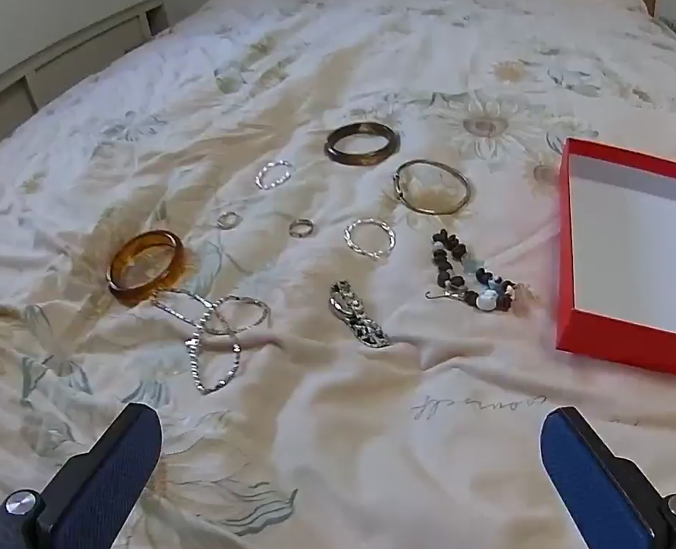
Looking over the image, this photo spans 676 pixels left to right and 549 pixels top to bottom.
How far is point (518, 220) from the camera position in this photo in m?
0.341

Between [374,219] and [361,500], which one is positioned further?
[374,219]

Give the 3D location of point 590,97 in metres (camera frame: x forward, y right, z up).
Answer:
(0.494, 0.335, 0.237)

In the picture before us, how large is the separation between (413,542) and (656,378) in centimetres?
17.4

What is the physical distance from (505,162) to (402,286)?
18.6 cm

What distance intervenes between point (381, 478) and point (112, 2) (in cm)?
220.0

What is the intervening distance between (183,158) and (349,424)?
0.353m

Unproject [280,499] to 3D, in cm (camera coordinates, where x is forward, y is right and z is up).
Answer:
(19.7, -2.9, -10.9)

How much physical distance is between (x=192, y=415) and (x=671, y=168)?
42.9 centimetres

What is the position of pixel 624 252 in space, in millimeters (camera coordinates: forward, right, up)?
(295, 221, 18)

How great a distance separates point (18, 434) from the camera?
0.731 ft

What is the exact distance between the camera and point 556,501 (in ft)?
0.579

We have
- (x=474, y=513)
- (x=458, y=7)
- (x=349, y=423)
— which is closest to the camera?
(x=474, y=513)

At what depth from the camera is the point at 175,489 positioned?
0.641 ft

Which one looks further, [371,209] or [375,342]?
[371,209]

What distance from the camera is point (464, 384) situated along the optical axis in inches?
9.52

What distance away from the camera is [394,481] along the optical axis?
0.202 m

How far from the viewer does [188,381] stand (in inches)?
10.40

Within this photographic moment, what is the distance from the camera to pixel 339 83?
589 mm

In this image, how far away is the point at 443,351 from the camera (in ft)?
0.862

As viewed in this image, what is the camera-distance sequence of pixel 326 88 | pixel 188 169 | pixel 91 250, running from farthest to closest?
pixel 326 88
pixel 188 169
pixel 91 250

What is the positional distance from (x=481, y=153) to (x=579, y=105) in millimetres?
195

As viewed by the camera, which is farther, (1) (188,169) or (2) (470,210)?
(1) (188,169)
